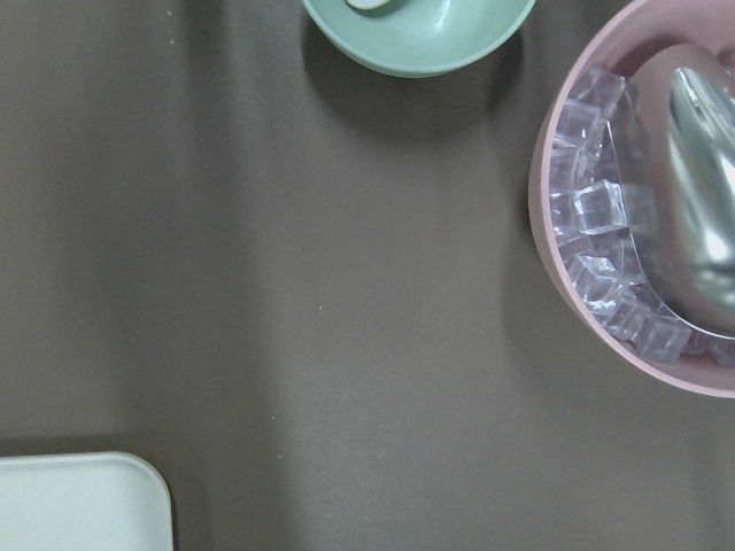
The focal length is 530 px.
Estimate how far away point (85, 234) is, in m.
0.322
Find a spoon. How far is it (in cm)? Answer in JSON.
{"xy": [672, 126], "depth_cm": 26.9}
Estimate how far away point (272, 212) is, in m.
0.327
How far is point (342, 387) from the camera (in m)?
0.333
